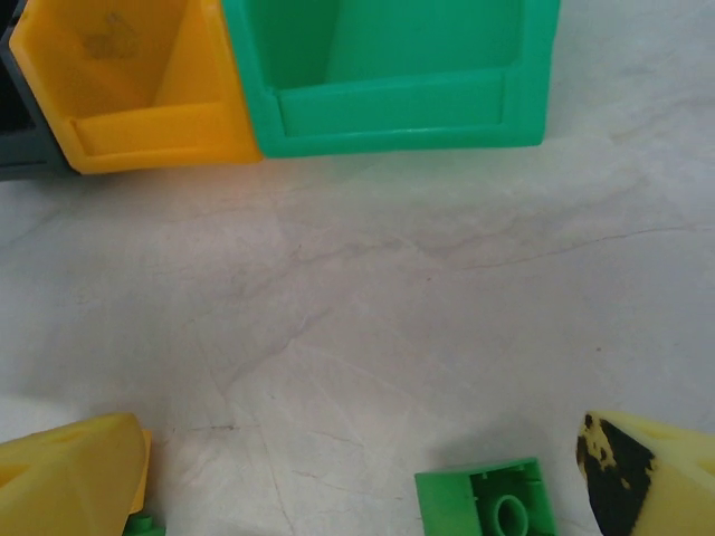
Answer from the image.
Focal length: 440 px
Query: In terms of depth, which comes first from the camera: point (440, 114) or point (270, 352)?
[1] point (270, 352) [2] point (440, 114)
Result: 2
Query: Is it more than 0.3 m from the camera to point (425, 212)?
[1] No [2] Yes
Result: 1
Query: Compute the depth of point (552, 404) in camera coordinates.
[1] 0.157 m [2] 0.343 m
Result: 1
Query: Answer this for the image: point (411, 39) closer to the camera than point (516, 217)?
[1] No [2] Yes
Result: 1
